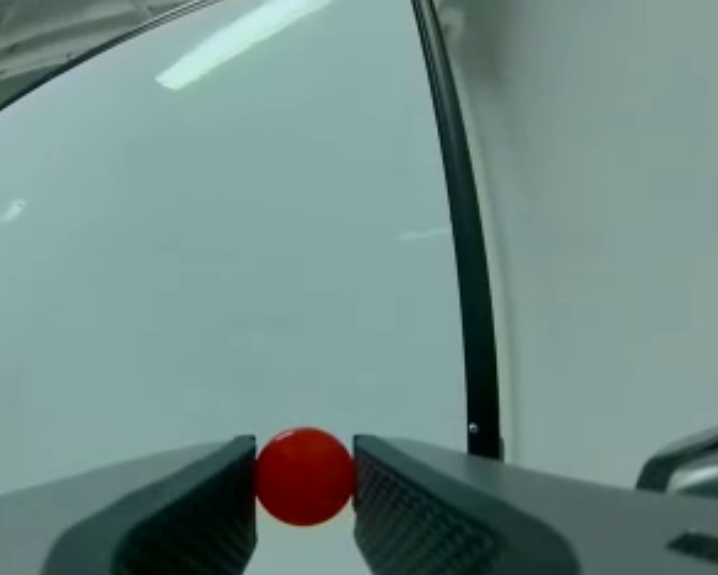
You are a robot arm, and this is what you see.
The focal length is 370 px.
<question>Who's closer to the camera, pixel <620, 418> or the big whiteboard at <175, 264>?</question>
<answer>I'd say the big whiteboard at <175, 264>.</answer>
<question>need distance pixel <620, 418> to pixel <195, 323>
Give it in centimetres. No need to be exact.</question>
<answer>Roughly 124 cm in a straight line.</answer>
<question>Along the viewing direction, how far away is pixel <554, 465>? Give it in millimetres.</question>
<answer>Roughly 1311 mm from the viewpoint.</answer>
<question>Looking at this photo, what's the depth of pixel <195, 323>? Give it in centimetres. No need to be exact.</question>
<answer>Somewhere near 29 cm.</answer>
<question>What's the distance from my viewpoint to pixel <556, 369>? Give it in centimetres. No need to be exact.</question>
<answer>The depth is 136 cm.</answer>
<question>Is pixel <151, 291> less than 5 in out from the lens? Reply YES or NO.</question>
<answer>NO</answer>
